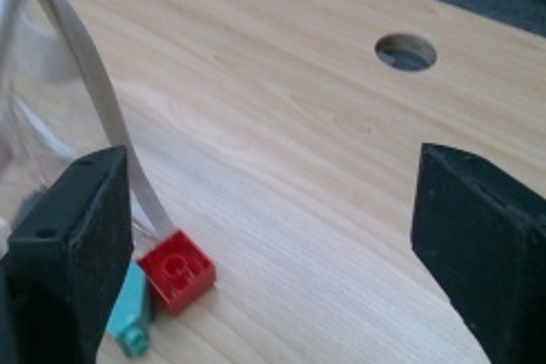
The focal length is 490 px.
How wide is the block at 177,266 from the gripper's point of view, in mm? 33 mm
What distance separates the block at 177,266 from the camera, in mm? 266 mm
